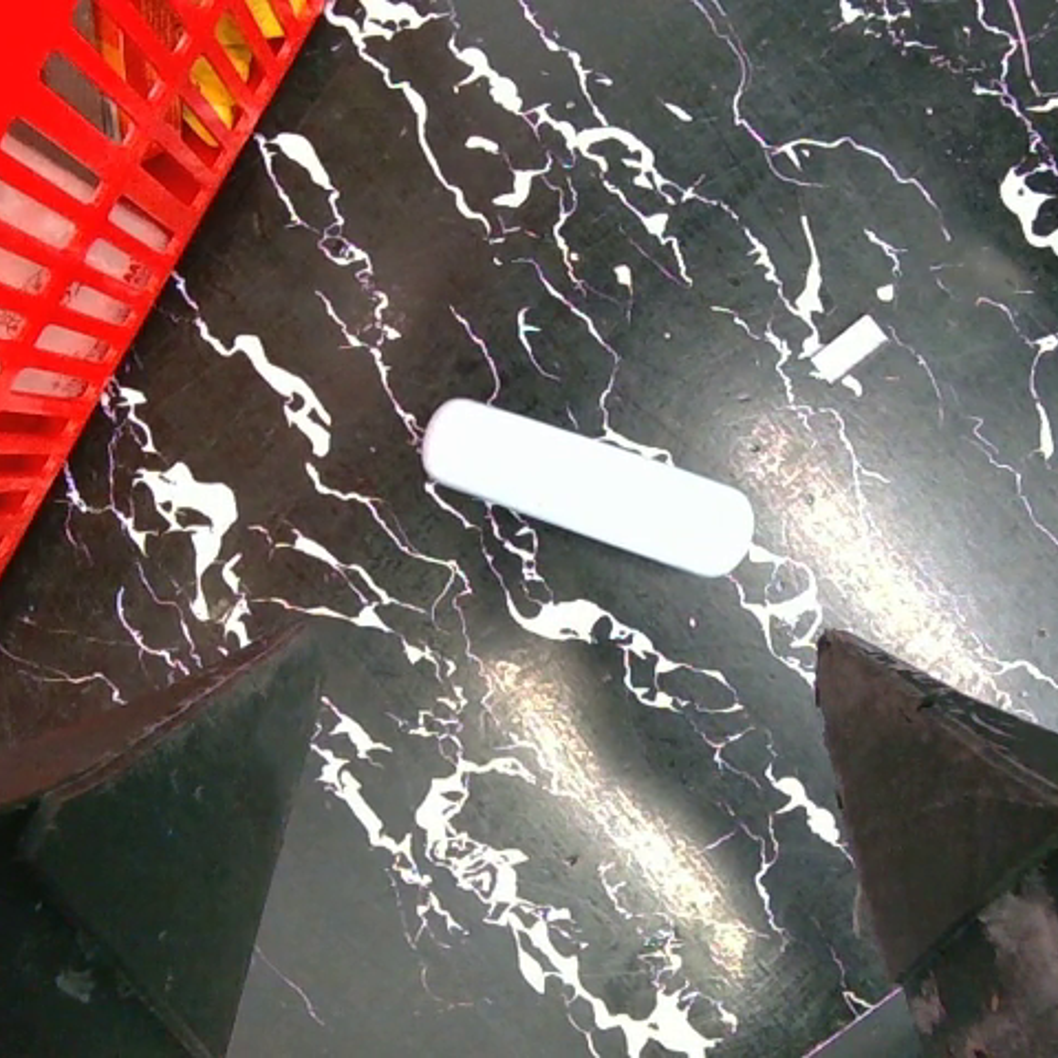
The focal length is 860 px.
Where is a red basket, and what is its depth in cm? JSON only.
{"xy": [58, 137], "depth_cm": 21.1}
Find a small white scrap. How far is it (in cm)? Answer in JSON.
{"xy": [862, 336], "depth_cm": 29.6}
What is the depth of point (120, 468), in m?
0.31
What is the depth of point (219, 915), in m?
0.11
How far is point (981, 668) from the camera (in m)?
0.30
